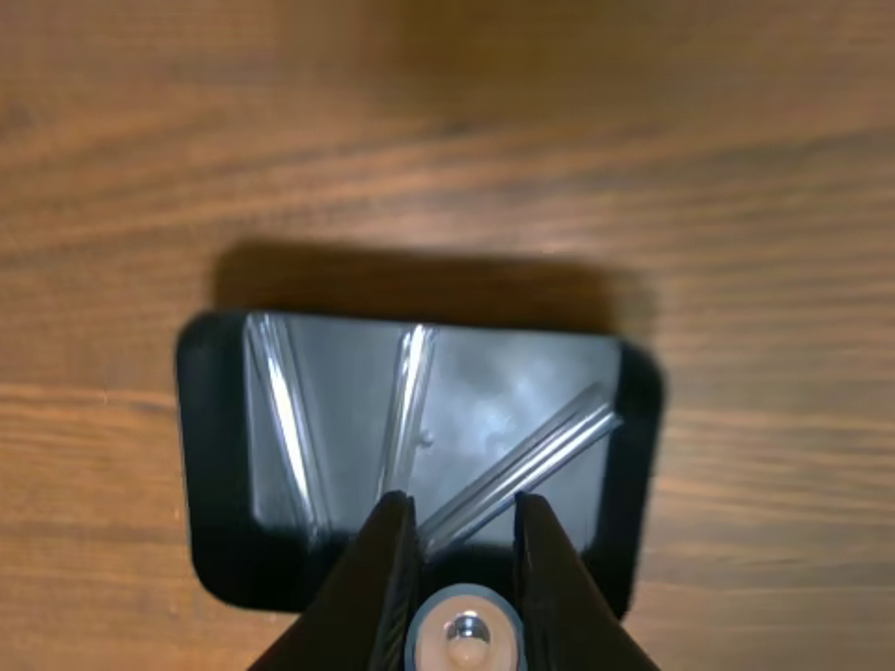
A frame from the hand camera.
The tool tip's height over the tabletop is 172 mm.
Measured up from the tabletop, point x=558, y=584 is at 203 mm.
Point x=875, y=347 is 0 mm above the tabletop.
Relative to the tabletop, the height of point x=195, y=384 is 30 mm.
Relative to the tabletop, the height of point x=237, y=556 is 23 mm.
